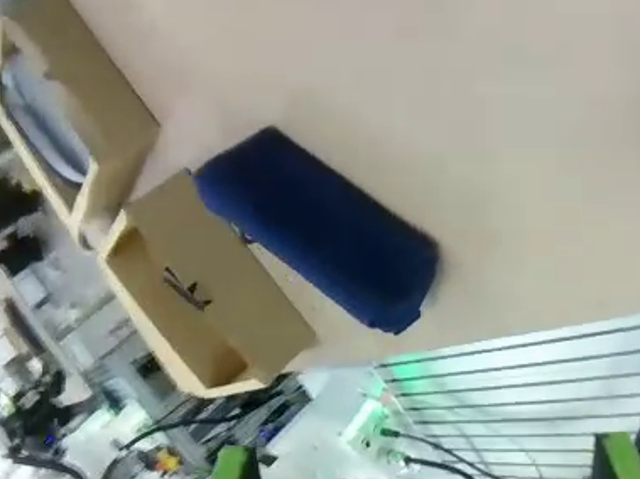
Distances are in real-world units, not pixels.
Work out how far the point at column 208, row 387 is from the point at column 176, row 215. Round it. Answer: Looks like 26 cm.
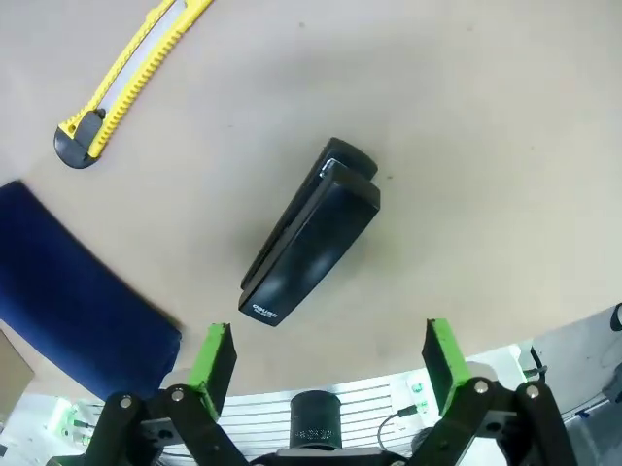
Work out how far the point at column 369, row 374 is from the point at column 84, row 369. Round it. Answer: Looks like 23 cm.
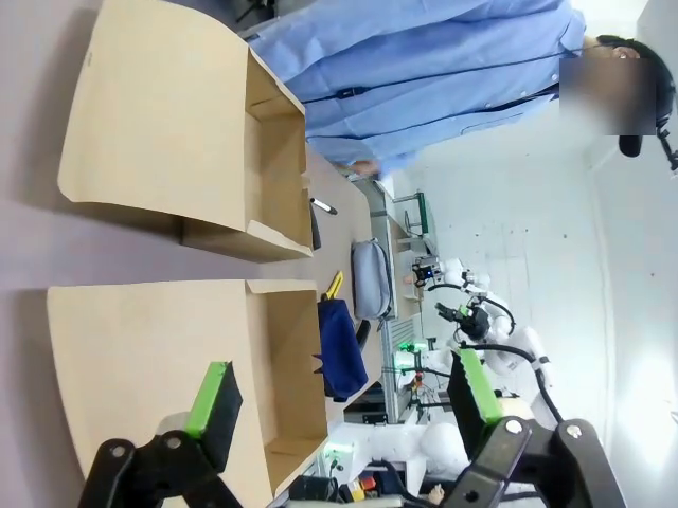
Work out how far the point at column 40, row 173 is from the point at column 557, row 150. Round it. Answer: Looks like 371 cm.
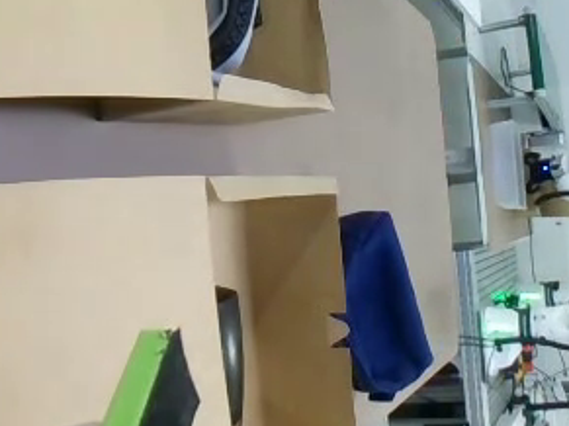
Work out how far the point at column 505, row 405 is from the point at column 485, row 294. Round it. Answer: Looks like 51 cm.
